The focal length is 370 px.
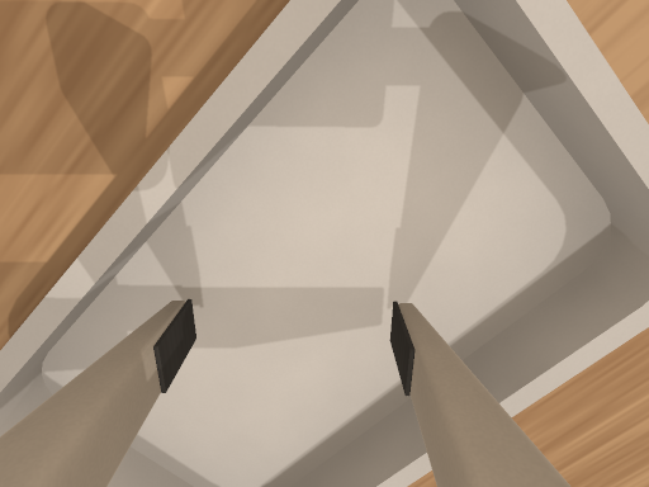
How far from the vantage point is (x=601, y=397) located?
148mm

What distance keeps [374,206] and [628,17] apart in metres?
0.087

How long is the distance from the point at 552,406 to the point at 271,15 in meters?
0.176

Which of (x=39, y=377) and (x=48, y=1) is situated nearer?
(x=48, y=1)

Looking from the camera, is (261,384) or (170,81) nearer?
(170,81)

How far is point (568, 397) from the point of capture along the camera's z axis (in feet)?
0.486

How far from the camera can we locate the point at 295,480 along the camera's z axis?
0.525 feet

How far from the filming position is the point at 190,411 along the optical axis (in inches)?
5.78

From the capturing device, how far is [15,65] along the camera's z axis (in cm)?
10.6

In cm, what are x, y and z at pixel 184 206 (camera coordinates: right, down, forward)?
(-4.5, -1.2, 11.8)

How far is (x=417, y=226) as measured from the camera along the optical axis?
12.0 cm

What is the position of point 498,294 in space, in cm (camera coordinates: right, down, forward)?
(6.1, 1.8, 12.9)

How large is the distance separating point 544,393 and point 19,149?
180mm

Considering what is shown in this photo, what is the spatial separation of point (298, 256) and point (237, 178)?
3.2cm

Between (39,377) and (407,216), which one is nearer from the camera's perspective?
(407,216)

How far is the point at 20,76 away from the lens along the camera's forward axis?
107 mm

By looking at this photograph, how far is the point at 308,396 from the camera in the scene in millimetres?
144
